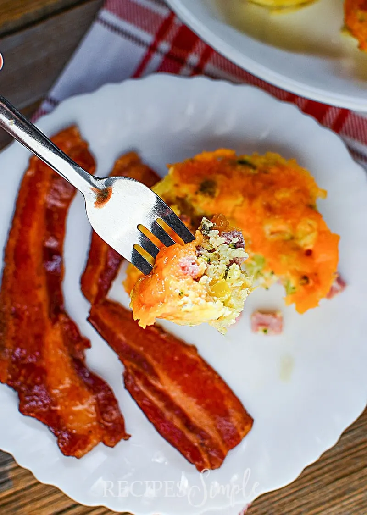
From the camera, how far is the omelet muffin at pixel 263,217?
around 0.313 m
Let me know how far beyond the fork tine at pixel 178,226 the bacon strip at pixel 174,387 sits along the viewing direction.
around 0.057 m
What's the z-distance of the point at 303,80 from the camera?
around 0.289 m
What's the camera's distance to the diced ham at pixel 267,322?
around 0.330 m
Distance of the fork tine at pixel 178,226 relative to the point at 157,362?
around 0.083 m
From this vantage point, how far off is the point at 246,357?
around 0.332 m
